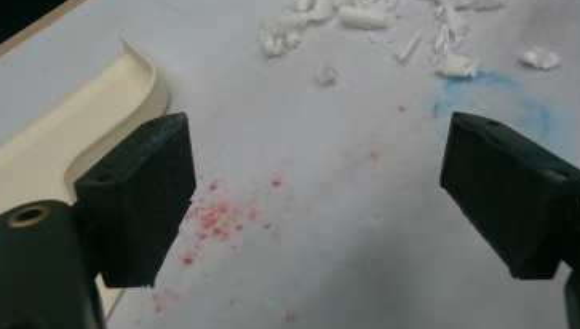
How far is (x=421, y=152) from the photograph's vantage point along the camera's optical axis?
0.148 m

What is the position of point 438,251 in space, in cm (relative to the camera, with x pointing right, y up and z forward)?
(5.4, -3.2, 12.5)

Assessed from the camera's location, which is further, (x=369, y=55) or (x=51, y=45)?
(x=51, y=45)

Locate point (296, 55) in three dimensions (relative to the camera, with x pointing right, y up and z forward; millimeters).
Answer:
(4, 66, 209)

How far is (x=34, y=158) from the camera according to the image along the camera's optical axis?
226 mm

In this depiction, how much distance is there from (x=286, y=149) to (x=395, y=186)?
0.056 m

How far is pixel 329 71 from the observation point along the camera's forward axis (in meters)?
0.191

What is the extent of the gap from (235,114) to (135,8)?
0.193 m

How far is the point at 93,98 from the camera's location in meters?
0.246

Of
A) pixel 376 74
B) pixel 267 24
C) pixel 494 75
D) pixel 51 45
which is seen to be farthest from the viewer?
pixel 51 45

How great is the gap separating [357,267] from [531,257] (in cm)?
6.5

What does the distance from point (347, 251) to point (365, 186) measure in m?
0.029

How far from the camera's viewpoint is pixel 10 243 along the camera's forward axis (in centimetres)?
6.3

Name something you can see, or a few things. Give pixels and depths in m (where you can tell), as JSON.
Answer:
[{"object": "faint blue ring", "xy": [492, 101]}, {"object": "dustpan", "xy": [58, 139], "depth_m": 0.231}]

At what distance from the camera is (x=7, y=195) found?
213mm

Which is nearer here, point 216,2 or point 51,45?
point 216,2

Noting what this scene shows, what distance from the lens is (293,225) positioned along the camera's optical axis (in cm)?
14.8

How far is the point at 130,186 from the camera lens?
0.073 m
